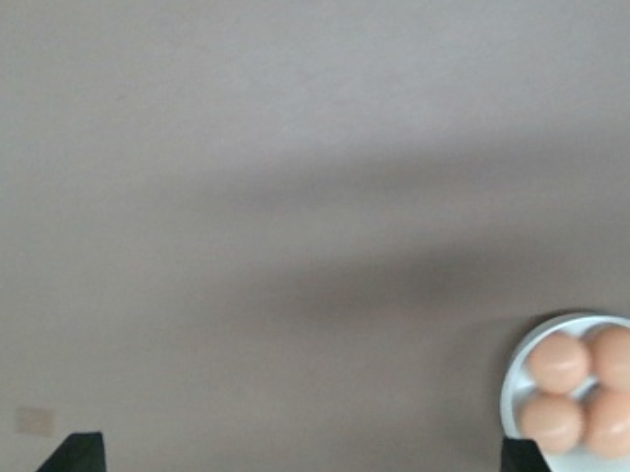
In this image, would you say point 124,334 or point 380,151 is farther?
point 124,334

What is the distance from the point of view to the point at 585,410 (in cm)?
46.3

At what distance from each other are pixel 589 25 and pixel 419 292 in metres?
0.22

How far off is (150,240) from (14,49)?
0.548ft

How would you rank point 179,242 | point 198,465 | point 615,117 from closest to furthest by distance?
point 615,117
point 179,242
point 198,465

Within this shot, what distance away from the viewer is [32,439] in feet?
1.79

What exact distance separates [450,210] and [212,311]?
19.1 cm

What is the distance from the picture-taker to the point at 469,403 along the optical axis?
50.3 centimetres

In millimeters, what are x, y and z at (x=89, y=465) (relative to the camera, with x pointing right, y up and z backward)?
(-47, -48, -146)

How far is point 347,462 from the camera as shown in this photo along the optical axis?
522 millimetres

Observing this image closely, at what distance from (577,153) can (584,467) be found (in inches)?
8.64

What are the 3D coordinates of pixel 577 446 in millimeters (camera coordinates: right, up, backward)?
(184, -148, -466)

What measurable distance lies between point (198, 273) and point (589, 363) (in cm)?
28.3

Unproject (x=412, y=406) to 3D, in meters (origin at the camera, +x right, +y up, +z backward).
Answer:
(0.074, -0.129, -0.508)

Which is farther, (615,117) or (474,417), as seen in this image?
(474,417)

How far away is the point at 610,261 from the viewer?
18.60 inches

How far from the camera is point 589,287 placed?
18.79 inches

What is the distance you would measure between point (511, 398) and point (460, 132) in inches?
7.38

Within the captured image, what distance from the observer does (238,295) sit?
0.51m

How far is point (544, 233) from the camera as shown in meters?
0.47

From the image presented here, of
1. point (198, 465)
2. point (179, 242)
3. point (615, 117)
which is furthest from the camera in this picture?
point (198, 465)

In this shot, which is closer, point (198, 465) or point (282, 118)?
point (282, 118)

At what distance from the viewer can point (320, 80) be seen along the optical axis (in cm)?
46.9
